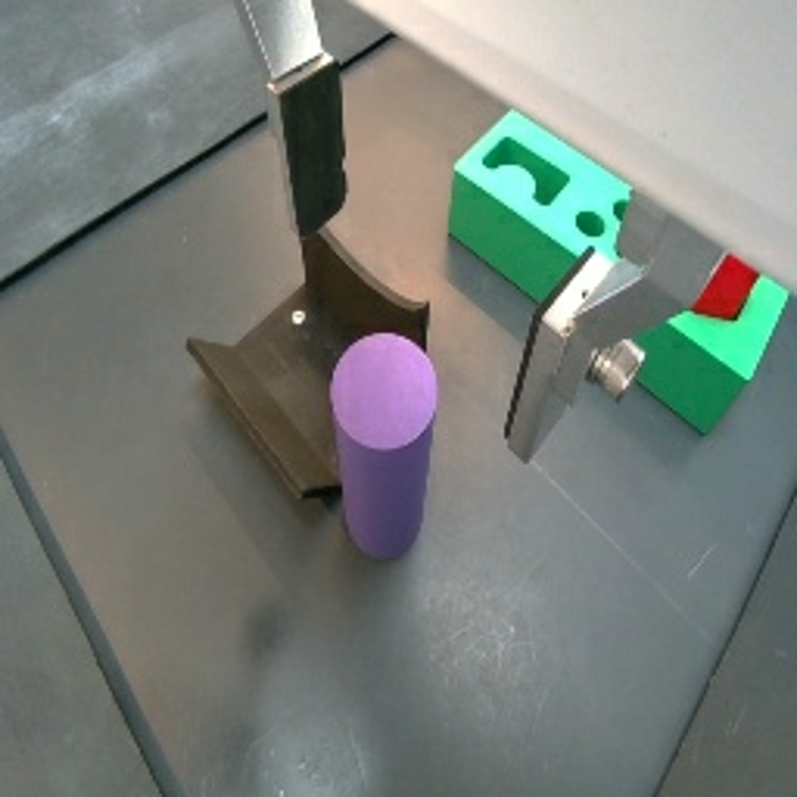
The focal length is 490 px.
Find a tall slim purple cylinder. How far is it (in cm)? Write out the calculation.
Pixel: (384, 387)
Opposite edges: (340, 451), (430, 441)
Apparent span = √((430 - 340)² + (451 - 441)²) = 91 px
Actual span ≈ 4.2 cm
Distance = focal length × actual span / apparent span = 490 × 4.2 / 91 = 22.6 cm
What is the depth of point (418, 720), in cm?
25.7
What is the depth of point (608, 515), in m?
0.31
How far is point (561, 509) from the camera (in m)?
0.31
